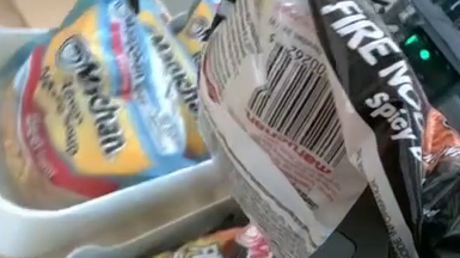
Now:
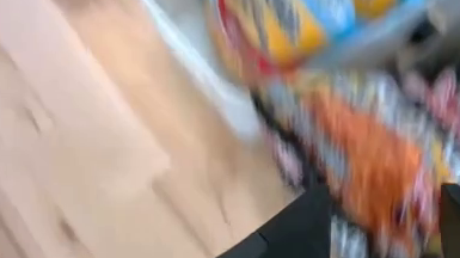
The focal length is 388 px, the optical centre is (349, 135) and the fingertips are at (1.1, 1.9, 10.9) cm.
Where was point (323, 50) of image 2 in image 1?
[141, 171]
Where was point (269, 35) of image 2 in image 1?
[81, 143]
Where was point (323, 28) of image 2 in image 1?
[149, 147]
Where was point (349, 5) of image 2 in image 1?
[182, 131]
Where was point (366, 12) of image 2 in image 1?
[195, 144]
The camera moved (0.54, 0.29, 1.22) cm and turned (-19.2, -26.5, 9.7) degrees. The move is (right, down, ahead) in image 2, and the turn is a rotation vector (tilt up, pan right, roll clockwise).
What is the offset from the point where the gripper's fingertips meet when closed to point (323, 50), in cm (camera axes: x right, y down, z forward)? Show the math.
In image 1: (141, 171)
Lens distortion: small, but the parallax is too slight for a reliable depth
Depth by eye ≈ 22.7 cm
Right of the camera = (x - centre x) · depth / focal length = (323 - 349) · 22.7 / 388 = -1.5 cm
Down from the camera = (y - centre y) · depth / focal length = (50 - 135) · 22.7 / 388 = -5.0 cm
Offset = (right, down, depth) - fingertips = (-1.5, -5.0, 22.7) - (1.1, 1.9, 10.9) = (-2.6, -6.9, 11.8) cm
Would closing now pinch that exact spot? no
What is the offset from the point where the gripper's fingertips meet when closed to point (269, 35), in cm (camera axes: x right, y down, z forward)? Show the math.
In image 1: (81, 143)
Lens distortion: small, but the parallax is too slight for a reliable depth
Depth by eye ≈ 22.9 cm
Right of the camera = (x - centre x) · depth / focal length = (269 - 349) · 22.9 / 388 = -4.7 cm
Down from the camera = (y - centre y) · depth / focal length = (35 - 135) · 22.9 / 388 = -5.9 cm
Offset = (right, down, depth) - fingertips = (-4.7, -5.9, 22.9) - (1.1, 1.9, 10.9) = (-5.8, -7.8, 12.0) cm
Would closing now pinch that exact spot? no
